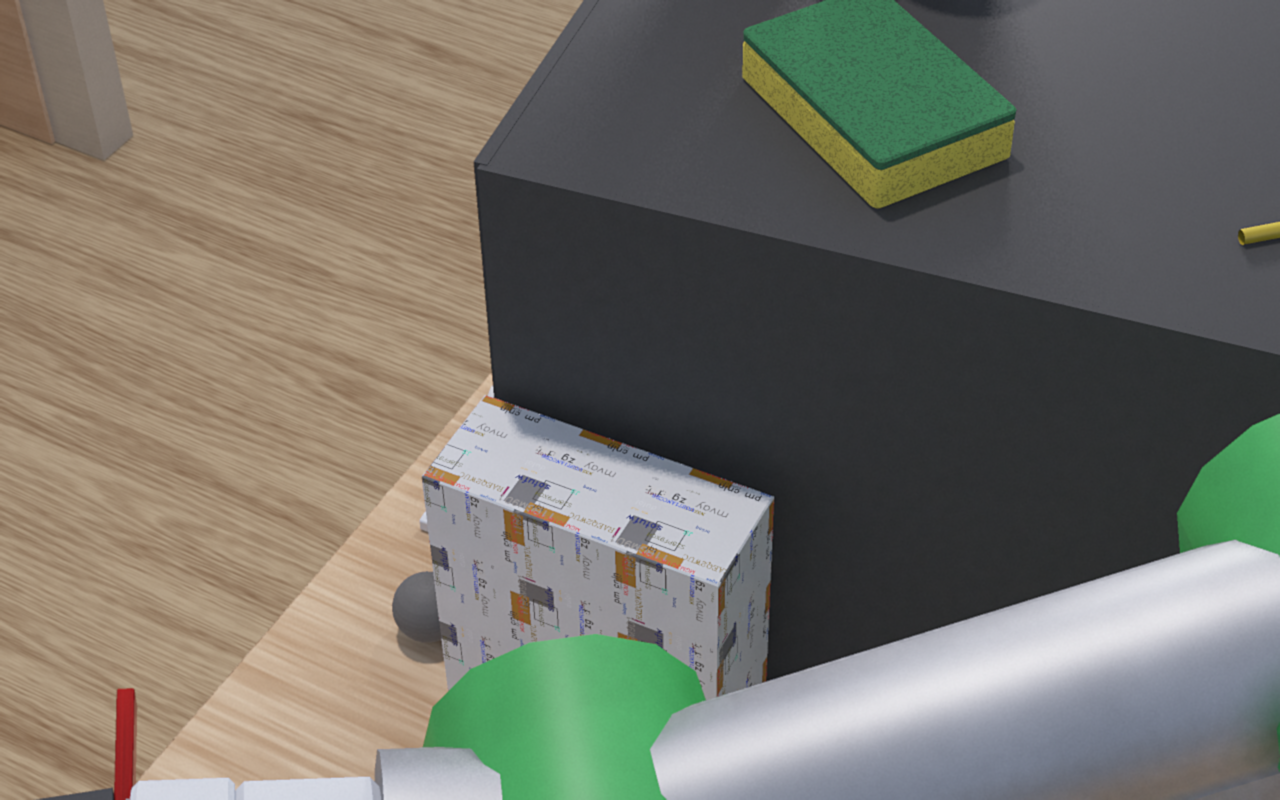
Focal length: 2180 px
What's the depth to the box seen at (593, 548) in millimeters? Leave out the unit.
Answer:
1011
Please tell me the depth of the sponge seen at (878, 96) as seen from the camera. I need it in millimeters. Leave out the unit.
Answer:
970
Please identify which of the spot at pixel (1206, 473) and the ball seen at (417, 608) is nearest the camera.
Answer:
spot at pixel (1206, 473)
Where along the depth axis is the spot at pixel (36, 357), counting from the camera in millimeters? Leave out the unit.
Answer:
2609
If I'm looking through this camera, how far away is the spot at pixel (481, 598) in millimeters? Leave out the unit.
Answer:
1082
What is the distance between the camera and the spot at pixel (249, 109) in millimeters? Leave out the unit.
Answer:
2949
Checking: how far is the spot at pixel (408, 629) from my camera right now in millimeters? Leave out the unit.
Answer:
1203
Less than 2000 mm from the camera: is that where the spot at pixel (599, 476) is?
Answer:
Yes
